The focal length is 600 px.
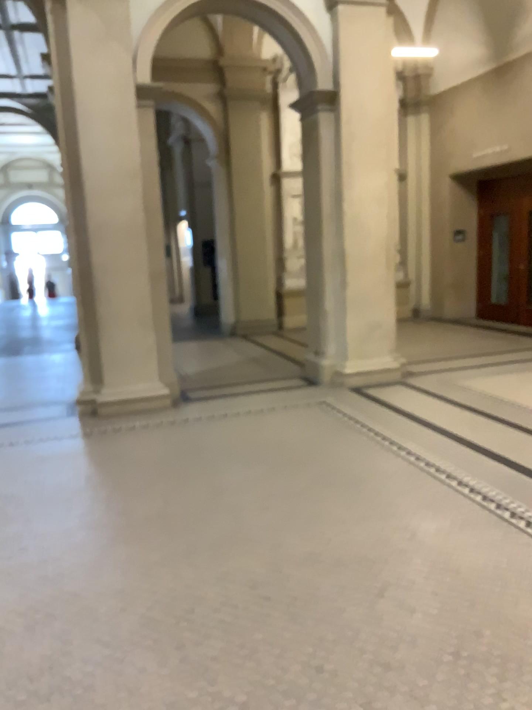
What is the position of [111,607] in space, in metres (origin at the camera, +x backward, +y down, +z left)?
(-2.69, 1.16, 0.69)

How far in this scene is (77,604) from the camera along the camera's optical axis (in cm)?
272

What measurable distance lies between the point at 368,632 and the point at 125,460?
2.61 m

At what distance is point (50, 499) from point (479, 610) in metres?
2.68

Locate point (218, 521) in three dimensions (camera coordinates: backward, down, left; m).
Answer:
(-3.50, 1.01, 0.27)

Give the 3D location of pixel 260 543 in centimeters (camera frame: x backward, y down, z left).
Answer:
(-322, 105, 2)

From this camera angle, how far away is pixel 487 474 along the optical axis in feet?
13.0

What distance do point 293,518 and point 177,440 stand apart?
1.72 m

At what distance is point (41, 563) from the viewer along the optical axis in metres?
3.10

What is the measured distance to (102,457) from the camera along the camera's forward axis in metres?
4.64

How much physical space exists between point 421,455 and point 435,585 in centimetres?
170

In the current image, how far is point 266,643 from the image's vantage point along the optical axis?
2.41m

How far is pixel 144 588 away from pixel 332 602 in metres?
0.88

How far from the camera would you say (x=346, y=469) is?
4215 mm

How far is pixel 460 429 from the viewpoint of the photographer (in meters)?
4.86

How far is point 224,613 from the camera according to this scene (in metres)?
2.62

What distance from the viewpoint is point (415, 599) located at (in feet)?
8.70
